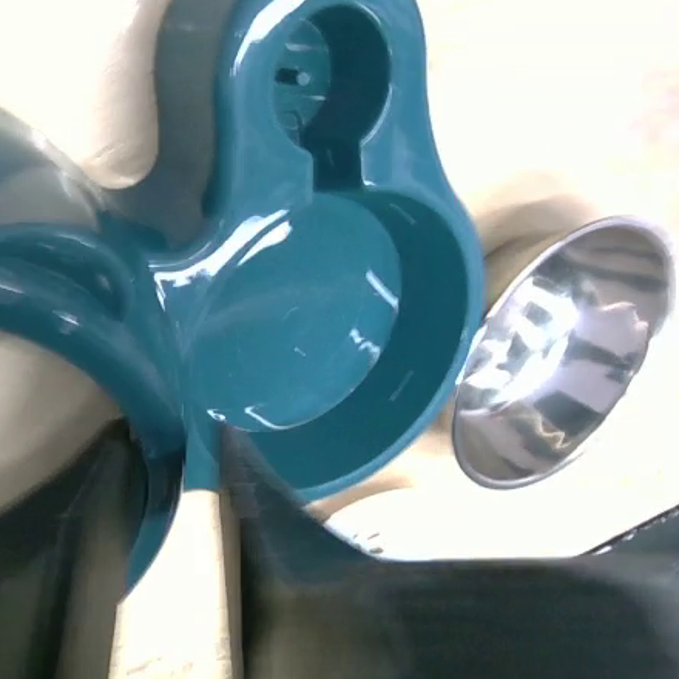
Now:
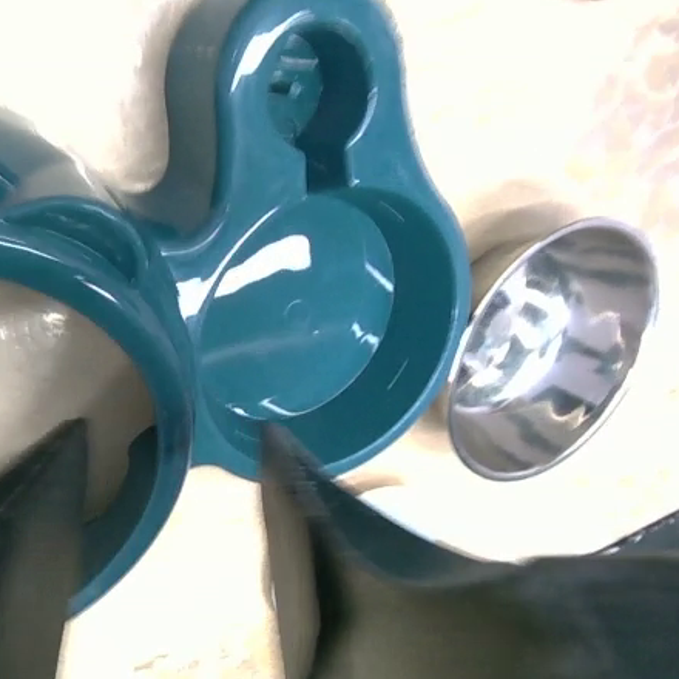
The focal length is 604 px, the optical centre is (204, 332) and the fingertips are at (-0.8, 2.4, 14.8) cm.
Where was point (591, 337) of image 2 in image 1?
[603, 340]
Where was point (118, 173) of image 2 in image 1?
[99, 164]
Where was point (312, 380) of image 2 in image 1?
[307, 389]
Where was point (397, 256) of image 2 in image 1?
[406, 259]
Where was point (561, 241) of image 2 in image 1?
[580, 240]
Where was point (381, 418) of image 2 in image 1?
[383, 431]
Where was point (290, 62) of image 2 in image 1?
[299, 49]
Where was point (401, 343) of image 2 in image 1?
[406, 352]
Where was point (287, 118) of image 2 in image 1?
[293, 109]
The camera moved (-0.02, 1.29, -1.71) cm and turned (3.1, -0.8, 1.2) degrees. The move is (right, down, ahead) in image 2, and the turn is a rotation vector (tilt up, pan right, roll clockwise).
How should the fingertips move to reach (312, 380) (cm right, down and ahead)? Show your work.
Match in image 1: (307, 389)
Lens distortion: small
With the camera's turn undone = (307, 389) rotated by (-3.1, 0.8, -1.2) degrees = (318, 420)
Shift in y = 420 - 380 = 40 px
Pixels from centre = 420 - 332 = 88 px
Depth = (focal length * move down - pixels from centre * move ahead) / shift = (604 * 1.29 - 88 * (-1.71)) / 40 = (779.16 - (-150.48)) / 40 = 929.64 / 40 = 23.2 cm
Right of the camera = (x - centre x) * depth / focal length = (312 - 204) * 23.2 / 604 = 4.1 cm
Down from the camera = (y - centre y) * depth / focal length = (380 - 332) * 23.2 / 604 = 1.8 cm
Offset = (right, down, depth) - fingertips = (4.1, 1.8, 23.2) - (-0.8, 2.4, 14.8) = (4.9, -0.6, 8.4) cm
Between the fingers? no
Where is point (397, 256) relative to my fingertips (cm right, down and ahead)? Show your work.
Match in image 1: (406, 259)
Lens distortion: small
With the camera's turn undone = (406, 259) rotated by (-3.1, 0.8, -1.2) degrees = (413, 287)
Shift in y = 287 - 256 = 31 px
Pixels from centre = 287 - 332 = -45 px
Depth = (focal length * move down - pixels from centre * move ahead) / shift = (604 * 1.29 - (-45) * (-1.71)) / 31 = (779.16 - 76.95) / 31 = 702.21 / 31 = 22.7 cm
Right of the camera = (x - centre x) * depth / focal length = (397 - 204) * 22.7 / 604 = 7.3 cm
Down from the camera = (y - centre y) * depth / focal length = (256 - 332) * 22.7 / 604 = -2.9 cm
Offset = (right, down, depth) - fingertips = (7.3, -2.9, 22.7) - (-0.8, 2.4, 14.8) = (8.1, -5.3, 7.9) cm
Between the fingers? no
